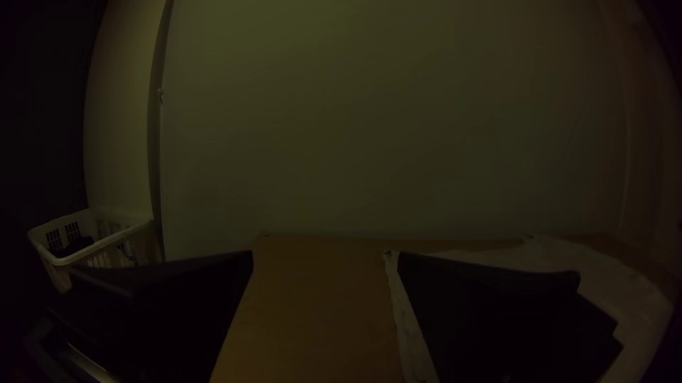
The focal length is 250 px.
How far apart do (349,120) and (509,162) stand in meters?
0.446

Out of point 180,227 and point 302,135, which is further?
point 180,227

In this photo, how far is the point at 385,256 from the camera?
17.18 inches

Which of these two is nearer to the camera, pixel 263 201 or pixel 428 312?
pixel 428 312

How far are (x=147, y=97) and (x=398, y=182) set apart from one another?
2.718 ft

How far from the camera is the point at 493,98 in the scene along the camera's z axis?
0.492m

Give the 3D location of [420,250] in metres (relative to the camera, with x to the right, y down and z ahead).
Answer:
(0.194, 0.113, 0.465)

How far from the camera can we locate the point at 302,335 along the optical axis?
0.783 feet

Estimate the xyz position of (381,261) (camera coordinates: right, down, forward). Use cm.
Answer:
(10.0, 11.9, 41.7)

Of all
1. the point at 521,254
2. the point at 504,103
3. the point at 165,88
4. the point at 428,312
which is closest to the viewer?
the point at 428,312

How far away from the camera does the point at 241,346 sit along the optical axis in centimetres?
21.2

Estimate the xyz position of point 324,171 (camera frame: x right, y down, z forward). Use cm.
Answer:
(-0.3, -5.5, 58.3)

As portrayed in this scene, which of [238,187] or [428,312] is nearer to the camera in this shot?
[428,312]

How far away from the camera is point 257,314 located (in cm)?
26.9

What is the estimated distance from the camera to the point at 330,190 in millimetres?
590

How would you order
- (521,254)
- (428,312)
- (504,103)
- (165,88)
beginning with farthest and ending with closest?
(165,88) > (504,103) > (521,254) > (428,312)

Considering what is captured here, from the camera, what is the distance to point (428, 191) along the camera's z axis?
56.2cm

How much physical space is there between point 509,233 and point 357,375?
24.25 inches

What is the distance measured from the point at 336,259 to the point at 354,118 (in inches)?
12.69

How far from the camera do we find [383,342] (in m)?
0.225

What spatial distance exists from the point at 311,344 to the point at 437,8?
76.3 cm

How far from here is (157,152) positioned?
2.175ft

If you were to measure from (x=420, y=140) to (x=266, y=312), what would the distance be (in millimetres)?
486
